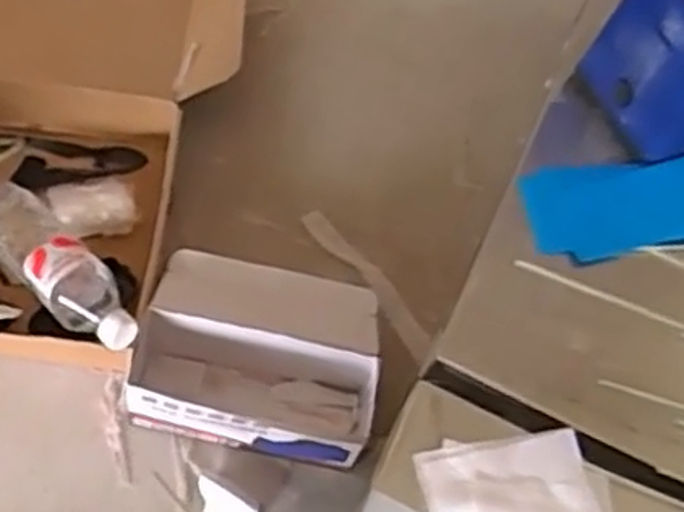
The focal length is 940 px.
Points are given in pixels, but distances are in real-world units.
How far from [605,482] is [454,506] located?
2.69 inches

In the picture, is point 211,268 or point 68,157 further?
point 68,157

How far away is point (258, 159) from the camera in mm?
1006

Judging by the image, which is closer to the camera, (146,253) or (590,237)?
(590,237)

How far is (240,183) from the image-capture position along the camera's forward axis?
0.988 m

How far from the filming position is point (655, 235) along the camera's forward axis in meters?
0.490

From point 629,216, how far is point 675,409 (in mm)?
98

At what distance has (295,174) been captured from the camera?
1.009 m

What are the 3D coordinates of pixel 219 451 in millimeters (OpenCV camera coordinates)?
(-114, 180, 872)

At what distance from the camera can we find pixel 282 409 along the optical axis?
90.3cm

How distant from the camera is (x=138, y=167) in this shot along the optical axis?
94.5 centimetres

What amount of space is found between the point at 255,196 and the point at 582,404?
589mm

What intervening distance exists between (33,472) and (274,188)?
37.4cm

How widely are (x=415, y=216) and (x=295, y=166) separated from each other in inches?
5.48

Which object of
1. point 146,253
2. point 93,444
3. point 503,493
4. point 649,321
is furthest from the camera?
point 146,253

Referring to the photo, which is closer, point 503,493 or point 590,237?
point 503,493

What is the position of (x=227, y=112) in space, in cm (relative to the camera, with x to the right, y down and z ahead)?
(-12.6, -15.9, 102.0)

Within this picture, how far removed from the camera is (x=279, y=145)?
1021 millimetres

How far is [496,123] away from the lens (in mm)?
1119

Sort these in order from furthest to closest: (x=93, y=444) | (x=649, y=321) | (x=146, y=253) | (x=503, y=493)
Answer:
(x=146, y=253) > (x=93, y=444) > (x=649, y=321) > (x=503, y=493)

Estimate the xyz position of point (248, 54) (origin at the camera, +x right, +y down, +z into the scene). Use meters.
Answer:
(-0.108, -0.234, 1.070)

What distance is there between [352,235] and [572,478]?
58.9cm

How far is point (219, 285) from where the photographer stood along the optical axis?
868mm
